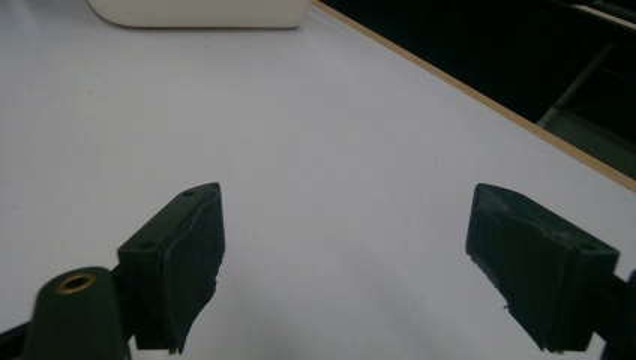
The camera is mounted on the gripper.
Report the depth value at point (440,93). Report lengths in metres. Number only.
0.388
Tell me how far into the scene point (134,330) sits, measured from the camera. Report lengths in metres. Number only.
0.064
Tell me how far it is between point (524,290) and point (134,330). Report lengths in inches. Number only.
3.3
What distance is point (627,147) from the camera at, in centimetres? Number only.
129.2
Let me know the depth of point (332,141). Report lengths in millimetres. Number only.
257
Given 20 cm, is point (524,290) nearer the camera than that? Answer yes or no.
Yes.
